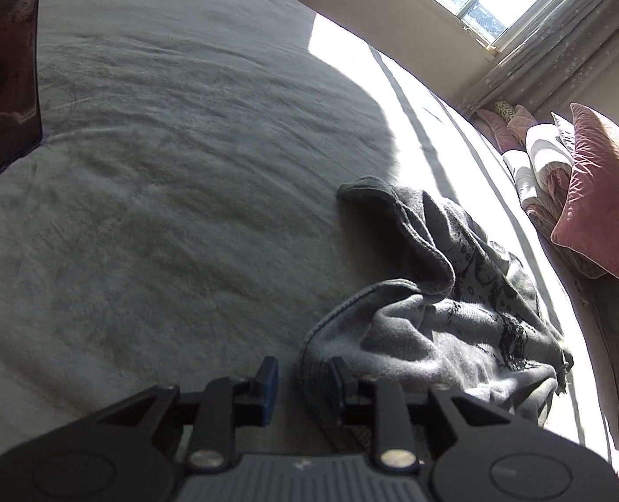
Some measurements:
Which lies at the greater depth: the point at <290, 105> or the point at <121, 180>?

point at <290, 105>

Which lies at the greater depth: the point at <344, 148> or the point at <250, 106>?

point at <344, 148>

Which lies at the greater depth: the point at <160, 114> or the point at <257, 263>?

point at <160, 114>

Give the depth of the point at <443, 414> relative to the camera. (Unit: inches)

3.0

